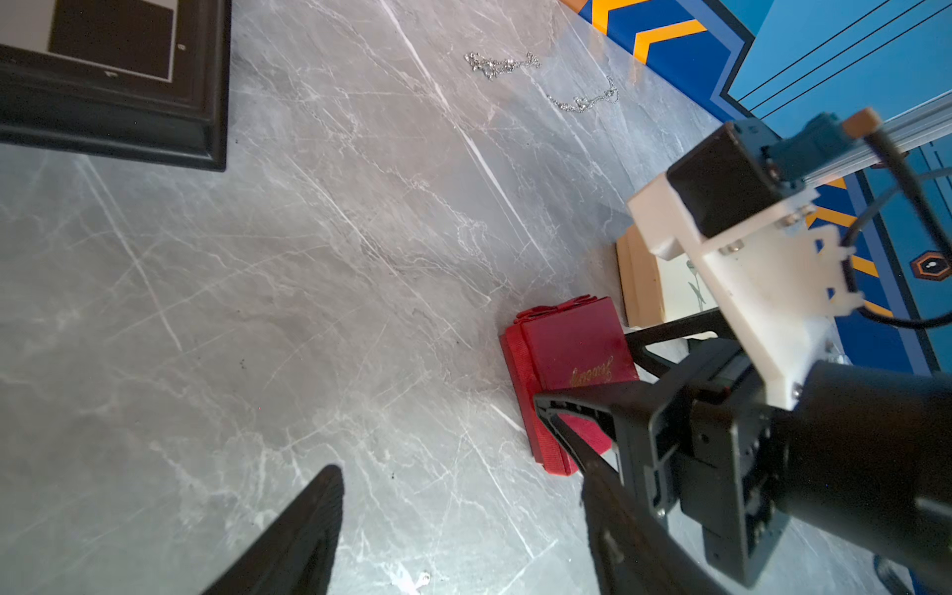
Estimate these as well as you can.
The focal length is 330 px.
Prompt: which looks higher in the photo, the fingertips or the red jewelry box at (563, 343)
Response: The red jewelry box at (563, 343).

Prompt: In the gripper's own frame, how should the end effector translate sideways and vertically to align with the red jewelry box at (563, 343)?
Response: Right: 60 millimeters / down: 32 millimeters.

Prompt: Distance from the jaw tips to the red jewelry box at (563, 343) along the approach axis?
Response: 108 millimeters.

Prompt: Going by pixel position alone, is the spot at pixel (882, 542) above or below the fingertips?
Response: Below.

